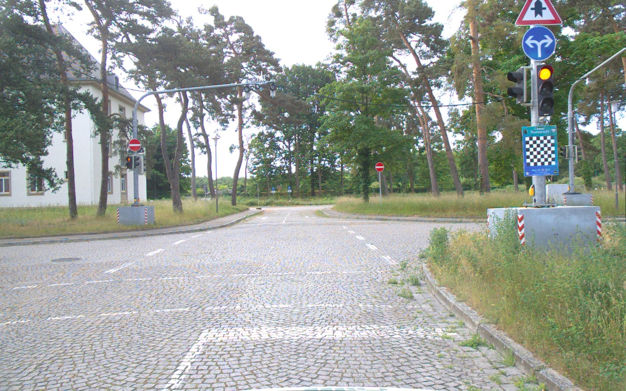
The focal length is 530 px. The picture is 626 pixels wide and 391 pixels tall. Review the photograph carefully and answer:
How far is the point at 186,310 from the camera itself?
7.21 metres

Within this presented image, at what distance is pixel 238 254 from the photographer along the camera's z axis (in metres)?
13.8

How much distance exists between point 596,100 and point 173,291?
6732 centimetres

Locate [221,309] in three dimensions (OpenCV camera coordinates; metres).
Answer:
(-1.34, 1.55, 7.29)

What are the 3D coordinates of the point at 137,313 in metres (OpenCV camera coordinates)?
(-2.41, 1.55, 7.05)

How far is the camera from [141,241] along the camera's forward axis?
776 inches

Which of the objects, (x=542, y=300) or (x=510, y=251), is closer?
(x=542, y=300)

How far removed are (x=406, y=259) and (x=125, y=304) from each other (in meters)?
6.50

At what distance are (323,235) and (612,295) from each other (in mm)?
14561

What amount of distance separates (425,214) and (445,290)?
23.7 m

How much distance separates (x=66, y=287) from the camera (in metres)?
9.77

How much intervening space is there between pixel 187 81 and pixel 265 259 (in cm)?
1804

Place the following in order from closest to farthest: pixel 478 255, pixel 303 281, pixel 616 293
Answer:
1. pixel 616 293
2. pixel 478 255
3. pixel 303 281

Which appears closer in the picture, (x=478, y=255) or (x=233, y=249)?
(x=478, y=255)

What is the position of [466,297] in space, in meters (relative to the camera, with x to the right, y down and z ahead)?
(1.95, 1.32, 6.94)

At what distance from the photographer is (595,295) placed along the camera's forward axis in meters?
5.28

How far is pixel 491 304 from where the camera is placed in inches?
244

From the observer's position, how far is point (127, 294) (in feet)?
28.1

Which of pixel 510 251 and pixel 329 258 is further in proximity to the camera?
pixel 329 258

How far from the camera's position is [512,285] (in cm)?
637

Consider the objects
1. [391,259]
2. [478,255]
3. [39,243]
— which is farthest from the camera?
[39,243]

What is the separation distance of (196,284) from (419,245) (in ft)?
24.9

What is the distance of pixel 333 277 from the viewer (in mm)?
9617
